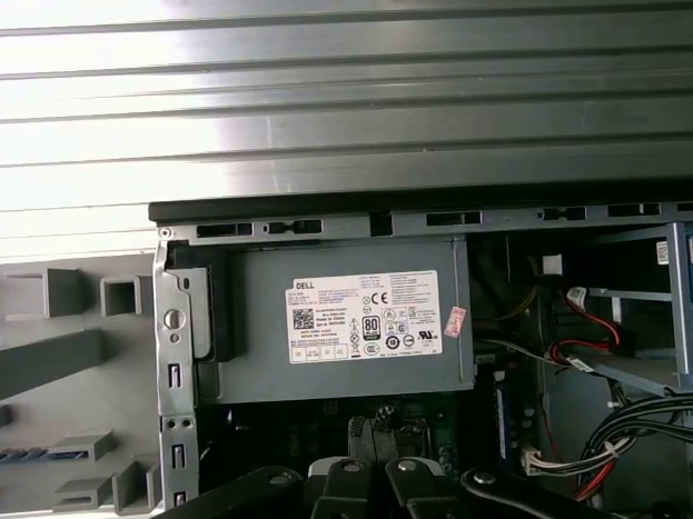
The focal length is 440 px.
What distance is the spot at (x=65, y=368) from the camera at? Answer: 12 inches
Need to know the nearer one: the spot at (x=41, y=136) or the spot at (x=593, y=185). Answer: the spot at (x=593, y=185)
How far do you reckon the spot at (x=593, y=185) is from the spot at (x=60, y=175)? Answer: 16 inches
